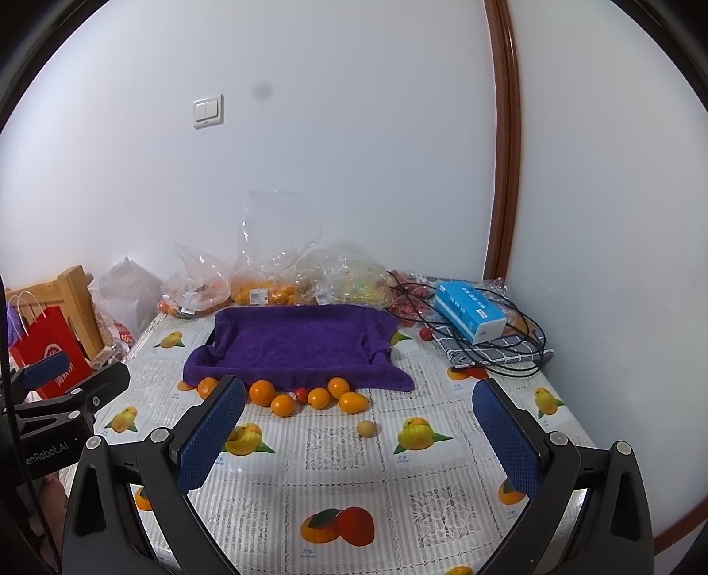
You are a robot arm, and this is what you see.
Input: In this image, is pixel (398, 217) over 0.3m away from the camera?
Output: yes
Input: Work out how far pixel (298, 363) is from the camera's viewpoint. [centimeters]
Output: 47cm
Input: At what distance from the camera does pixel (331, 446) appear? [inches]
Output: 13in
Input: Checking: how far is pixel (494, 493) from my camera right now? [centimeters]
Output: 25cm
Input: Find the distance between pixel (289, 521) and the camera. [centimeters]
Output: 23cm
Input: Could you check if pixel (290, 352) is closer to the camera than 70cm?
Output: yes
